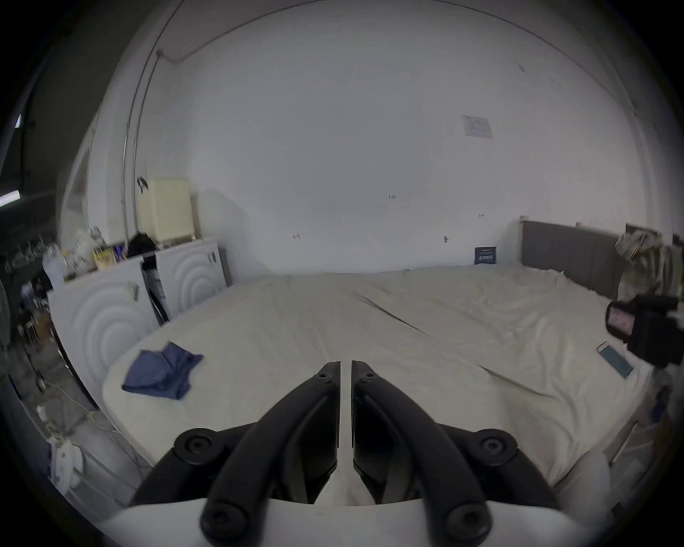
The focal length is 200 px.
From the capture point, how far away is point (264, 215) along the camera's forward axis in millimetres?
1325

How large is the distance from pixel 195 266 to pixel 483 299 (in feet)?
5.025

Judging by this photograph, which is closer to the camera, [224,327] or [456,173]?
[224,327]

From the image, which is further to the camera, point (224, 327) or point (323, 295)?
point (323, 295)

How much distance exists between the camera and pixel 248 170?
1.246m

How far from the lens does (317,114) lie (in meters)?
1.078

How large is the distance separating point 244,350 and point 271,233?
98.8 centimetres

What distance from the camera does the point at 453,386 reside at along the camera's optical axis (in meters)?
0.346

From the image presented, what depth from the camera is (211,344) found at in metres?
0.561

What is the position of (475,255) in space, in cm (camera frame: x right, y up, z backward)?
(90.1, 12.8, -118.1)

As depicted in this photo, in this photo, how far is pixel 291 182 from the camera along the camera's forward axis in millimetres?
1237

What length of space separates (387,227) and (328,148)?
2.103ft

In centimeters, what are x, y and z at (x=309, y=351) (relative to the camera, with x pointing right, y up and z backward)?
(-9.1, -21.2, -52.2)

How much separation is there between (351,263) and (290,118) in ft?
3.648

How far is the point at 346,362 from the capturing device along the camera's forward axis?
18.59 inches

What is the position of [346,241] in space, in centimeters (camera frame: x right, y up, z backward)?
(2.8, 21.1, -129.1)

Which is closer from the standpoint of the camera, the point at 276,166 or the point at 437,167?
the point at 437,167

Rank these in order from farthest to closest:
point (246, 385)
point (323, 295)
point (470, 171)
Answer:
point (470, 171) > point (323, 295) > point (246, 385)

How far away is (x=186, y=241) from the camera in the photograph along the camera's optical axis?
3.978 feet

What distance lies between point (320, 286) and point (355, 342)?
528 mm

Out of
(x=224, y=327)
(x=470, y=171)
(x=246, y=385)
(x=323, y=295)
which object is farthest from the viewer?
(x=470, y=171)

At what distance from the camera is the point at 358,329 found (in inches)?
23.91

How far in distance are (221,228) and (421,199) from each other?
4.858 feet
